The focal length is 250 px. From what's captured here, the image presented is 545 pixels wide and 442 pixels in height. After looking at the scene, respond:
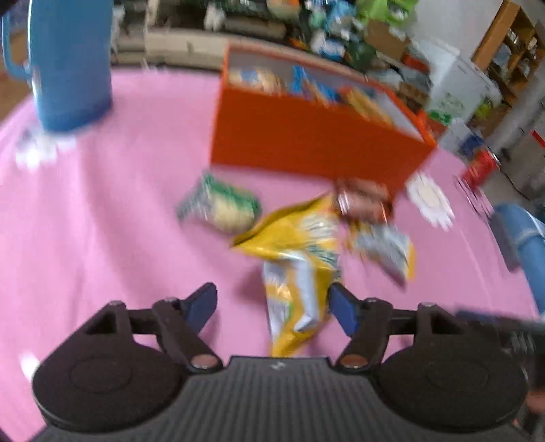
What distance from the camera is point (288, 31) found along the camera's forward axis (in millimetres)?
1244

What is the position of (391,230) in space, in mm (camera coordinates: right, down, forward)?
(129, 4, 276)

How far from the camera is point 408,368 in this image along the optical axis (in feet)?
0.17

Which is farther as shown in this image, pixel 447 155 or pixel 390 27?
pixel 390 27

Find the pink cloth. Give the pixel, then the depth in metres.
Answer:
[102,221], 0.200 metres

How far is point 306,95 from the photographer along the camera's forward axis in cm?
28.7

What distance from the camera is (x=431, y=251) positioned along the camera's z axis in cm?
31.9

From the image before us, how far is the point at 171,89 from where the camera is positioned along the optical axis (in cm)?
36.3

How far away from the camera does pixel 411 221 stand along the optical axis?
34.2 cm

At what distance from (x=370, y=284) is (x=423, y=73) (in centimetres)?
195.0

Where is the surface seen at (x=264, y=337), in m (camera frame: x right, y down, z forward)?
(-0.013, 0.089, 0.190)

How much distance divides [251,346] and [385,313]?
0.13m

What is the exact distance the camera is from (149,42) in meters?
1.05

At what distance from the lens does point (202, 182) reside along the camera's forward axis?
0.24 m

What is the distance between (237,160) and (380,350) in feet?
0.83

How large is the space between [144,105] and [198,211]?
24.2cm

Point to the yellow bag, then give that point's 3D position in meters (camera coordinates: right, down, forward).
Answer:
(299, 258), at (0.011, 0.018, 0.147)

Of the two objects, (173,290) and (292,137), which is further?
(292,137)

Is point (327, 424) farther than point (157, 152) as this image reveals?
No
